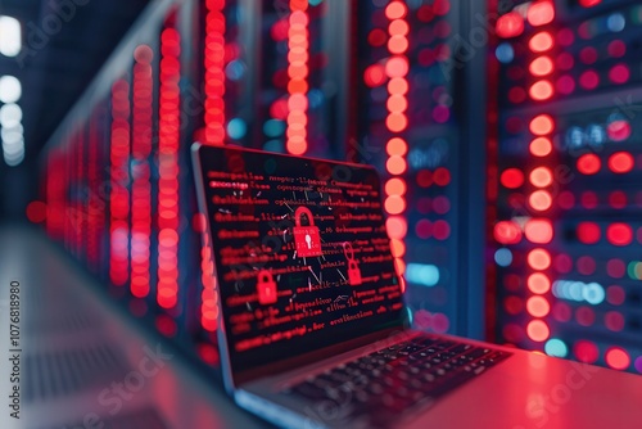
Need depth of the laptop screen from the camera.
1: 0.595 m
2: 0.279 m
3: 2.692 m
4: 1.265 m
=> 1: 0.595 m
